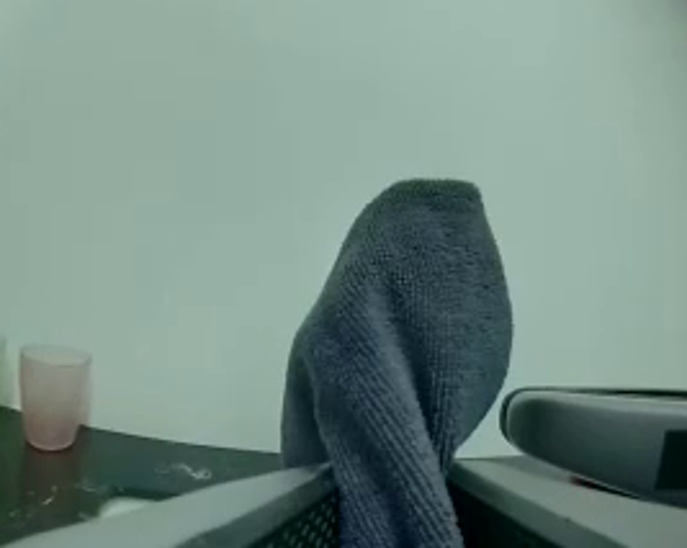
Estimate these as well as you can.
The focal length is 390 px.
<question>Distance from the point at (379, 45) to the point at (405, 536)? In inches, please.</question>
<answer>approx. 24.1in</answer>
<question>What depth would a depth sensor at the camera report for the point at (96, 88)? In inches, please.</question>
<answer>approx. 16.6in</answer>
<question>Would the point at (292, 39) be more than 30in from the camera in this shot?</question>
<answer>no</answer>
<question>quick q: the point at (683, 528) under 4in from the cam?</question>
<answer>yes</answer>
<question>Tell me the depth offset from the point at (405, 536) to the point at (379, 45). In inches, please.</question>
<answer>approx. 17.8in</answer>
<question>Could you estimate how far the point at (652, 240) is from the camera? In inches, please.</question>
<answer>approx. 29.7in</answer>
